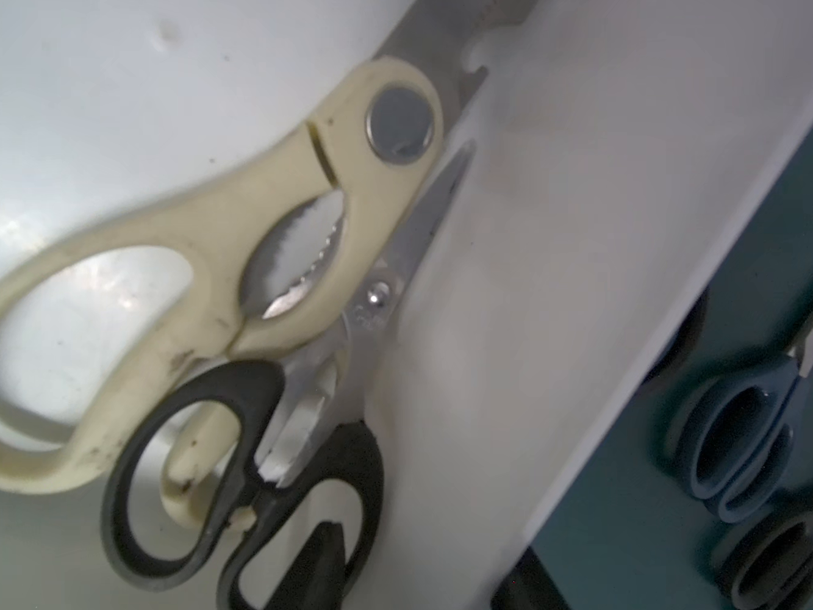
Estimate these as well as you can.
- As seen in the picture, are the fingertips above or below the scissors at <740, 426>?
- Below.
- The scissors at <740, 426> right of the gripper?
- Yes
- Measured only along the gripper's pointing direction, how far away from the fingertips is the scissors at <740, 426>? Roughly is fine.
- 3 in.
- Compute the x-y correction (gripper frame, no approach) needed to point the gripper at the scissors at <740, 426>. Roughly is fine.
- 6 in to the right, 1 in down.
